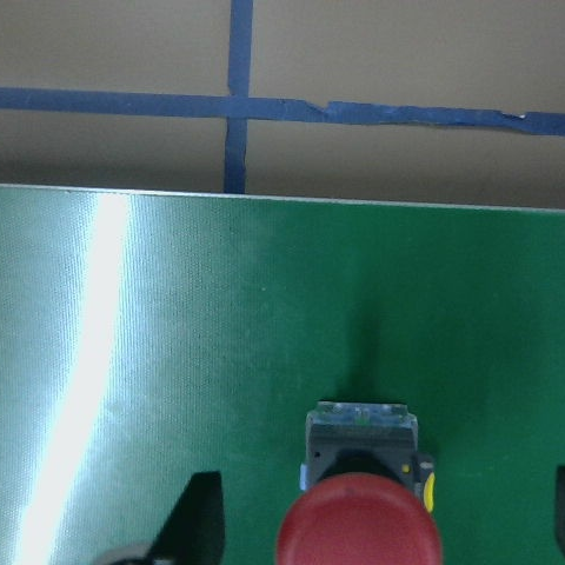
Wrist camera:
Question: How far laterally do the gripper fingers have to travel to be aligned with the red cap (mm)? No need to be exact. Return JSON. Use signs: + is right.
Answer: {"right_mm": -9}

